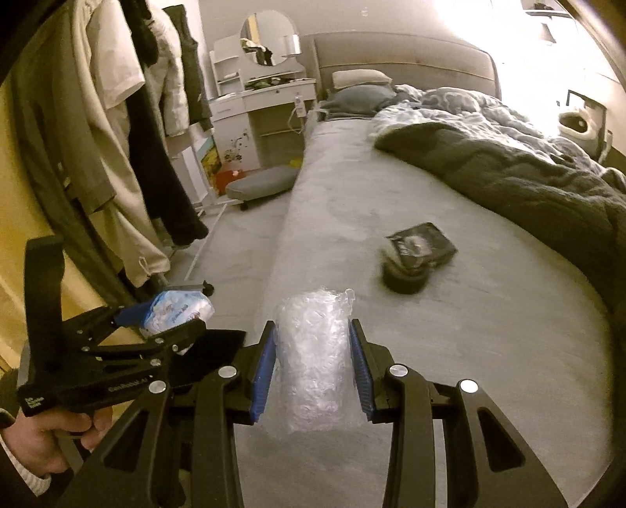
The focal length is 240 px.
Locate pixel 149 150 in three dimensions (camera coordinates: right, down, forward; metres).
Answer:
(-0.422, -0.293, 0.465)

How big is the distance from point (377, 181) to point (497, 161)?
0.758ft

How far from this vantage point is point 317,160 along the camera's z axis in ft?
1.827

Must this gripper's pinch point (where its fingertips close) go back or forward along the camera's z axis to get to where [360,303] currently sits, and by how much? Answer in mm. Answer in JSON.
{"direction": "forward", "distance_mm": 90}

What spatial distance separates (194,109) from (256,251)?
0.713m

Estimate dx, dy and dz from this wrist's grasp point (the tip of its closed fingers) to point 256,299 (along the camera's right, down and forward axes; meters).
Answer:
(-0.195, 0.088, 0.690)

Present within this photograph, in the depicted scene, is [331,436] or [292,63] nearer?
[331,436]

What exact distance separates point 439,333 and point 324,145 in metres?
0.626

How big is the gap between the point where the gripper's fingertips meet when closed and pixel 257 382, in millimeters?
60

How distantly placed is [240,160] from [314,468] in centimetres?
177.3

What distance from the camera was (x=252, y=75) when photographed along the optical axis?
4.406ft

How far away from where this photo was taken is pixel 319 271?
262 millimetres

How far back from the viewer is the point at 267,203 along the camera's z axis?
134.6cm

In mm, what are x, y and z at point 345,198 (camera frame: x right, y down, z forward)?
(53, -106, 378)

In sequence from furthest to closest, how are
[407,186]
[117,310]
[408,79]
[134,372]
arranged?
[408,79], [407,186], [117,310], [134,372]

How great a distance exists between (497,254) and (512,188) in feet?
0.420

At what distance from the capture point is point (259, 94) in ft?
4.118

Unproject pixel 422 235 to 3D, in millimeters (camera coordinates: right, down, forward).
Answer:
(121, -30, 245)

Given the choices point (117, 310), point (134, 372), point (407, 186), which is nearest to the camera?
point (134, 372)

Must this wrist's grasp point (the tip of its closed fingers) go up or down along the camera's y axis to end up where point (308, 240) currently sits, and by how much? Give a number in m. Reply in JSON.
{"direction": "up", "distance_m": 0.067}

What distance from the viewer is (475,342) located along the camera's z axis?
16.2 centimetres

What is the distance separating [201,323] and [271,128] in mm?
1736

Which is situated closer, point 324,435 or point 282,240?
point 324,435

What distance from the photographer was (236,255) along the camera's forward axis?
1.019m

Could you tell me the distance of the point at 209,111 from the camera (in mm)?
853

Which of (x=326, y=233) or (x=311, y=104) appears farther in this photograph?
(x=311, y=104)

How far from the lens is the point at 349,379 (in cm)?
9.9
